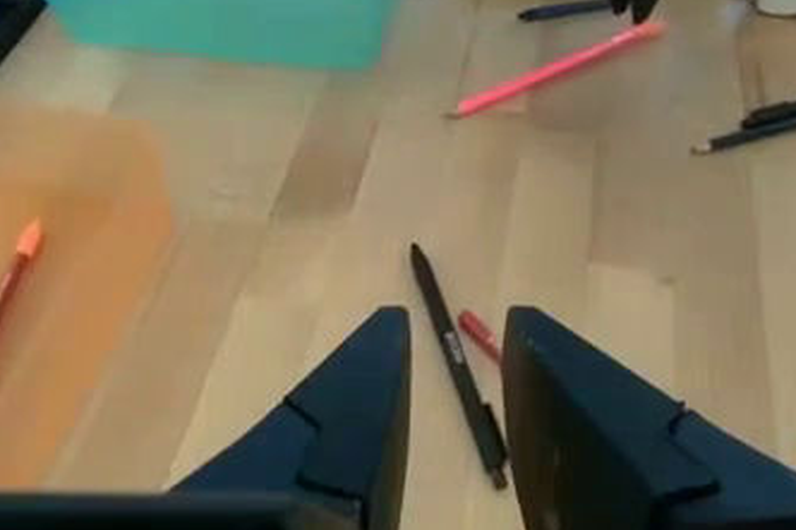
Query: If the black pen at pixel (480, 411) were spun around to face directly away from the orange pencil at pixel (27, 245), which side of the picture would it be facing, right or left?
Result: right
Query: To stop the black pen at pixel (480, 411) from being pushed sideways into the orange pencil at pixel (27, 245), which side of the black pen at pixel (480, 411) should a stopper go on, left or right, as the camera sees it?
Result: left
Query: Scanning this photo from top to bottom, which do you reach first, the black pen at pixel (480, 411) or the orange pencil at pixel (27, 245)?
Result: the orange pencil
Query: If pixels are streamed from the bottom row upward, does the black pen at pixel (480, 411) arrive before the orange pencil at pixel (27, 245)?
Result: yes
